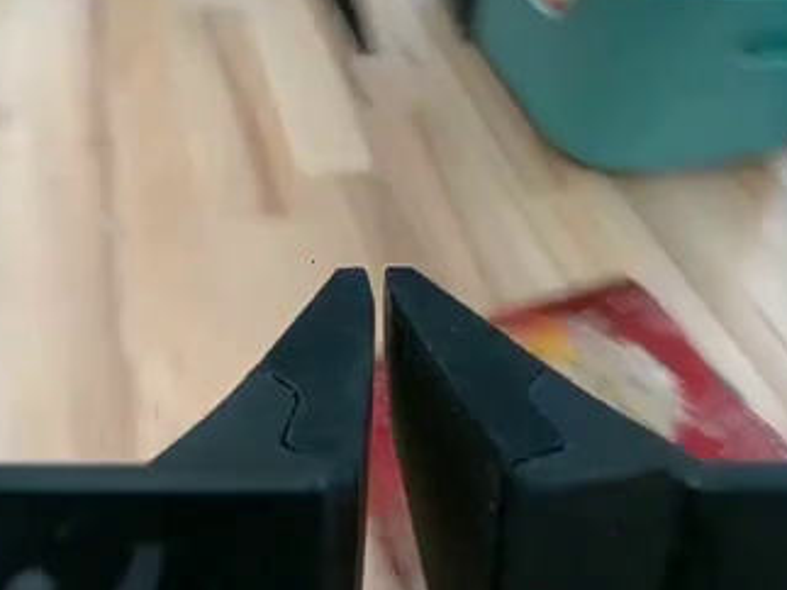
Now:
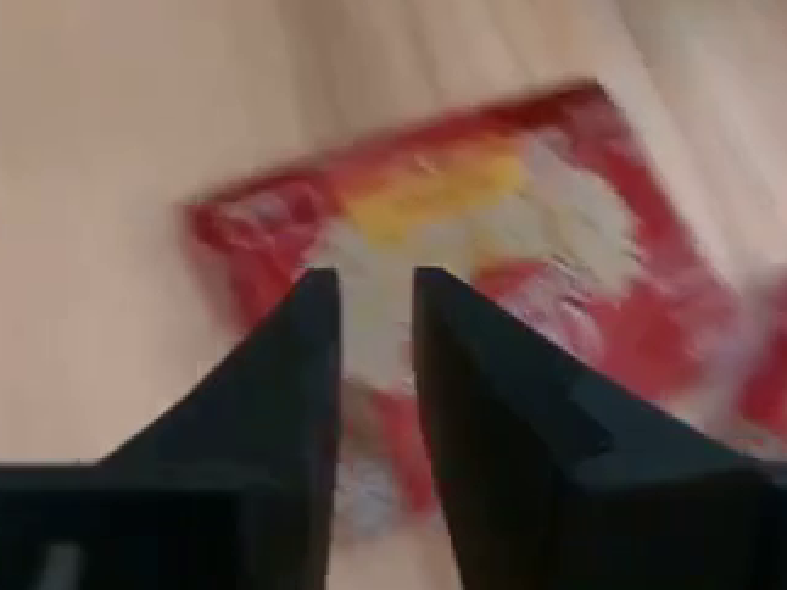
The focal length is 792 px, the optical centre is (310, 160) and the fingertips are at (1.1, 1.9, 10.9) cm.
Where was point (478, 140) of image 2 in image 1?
[529, 324]
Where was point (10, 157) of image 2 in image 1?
[174, 361]
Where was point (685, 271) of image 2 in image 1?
[726, 415]
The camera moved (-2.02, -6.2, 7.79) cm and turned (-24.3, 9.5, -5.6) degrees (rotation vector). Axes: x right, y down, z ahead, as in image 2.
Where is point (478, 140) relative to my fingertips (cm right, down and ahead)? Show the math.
Match in image 1: (529, 324)
Lens distortion: small
With the camera's turn undone = (529, 324) rotated by (24.3, -9.5, 5.6) degrees = (391, -3)
Parallax in y = -3 − 140 = -143 px
Pixels from centre = -3 − 160 = -163 px
Depth = (focal length × move down − pixels from centre × move ahead) ÷ parallax = (792 × (-6.2) − (-163) × 7.79) ÷ (-143) = (-4910.4 − (-1269.77)) ÷ (-143) = -3640.63 ÷ (-143) = 25.5 cm
Right of the camera = (x − centre x) × depth ÷ focal length = (478 − 310) × 25.5 ÷ 792 = 5.4 cm
Down from the camera = (y − centre y) × depth ÷ focal length = (140 − 160) × 25.5 ÷ 792 = -0.6 cm
From the fingertips = (right, down, depth) − fingertips = (5.4, -0.6, 25.5) − (1.1, 1.9, 10.9) = (4.3, -2.5, 14.6) cm
Between the fingers? no
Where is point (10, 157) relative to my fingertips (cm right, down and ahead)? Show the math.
Match in image 1: (174, 361)
Lens distortion: small
With the camera's turn undone = (174, 361) rotated by (24.3, -9.5, 5.6) degrees = (31, -1)
Parallax in y = -1 − 157 = -158 px
Pixels from centre = -1 − 160 = -161 px
Depth = (focal length × move down − pixels from centre × move ahead) ÷ parallax = (792 × (-6.2) − (-161) × 7.79) ÷ (-158) = (-4910.4 − (-1254.19)) ÷ (-158) = -3656.21 ÷ (-158) = 23.1 cm
Right of the camera = (x − centre x) × depth ÷ focal length = (10 − 310) × 23.1 ÷ 792 = -8.8 cm
Down from the camera = (y − centre y) × depth ÷ focal length = (157 − 160) × 23.1 ÷ 792 = -0.1 cm
From the fingertips = (right, down, depth) − fingertips = (-8.8, -0.1, 23.1) − (1.1, 1.9, 10.9) = (-9.9, -2.0, 12.2) cm
Between the fingers? no
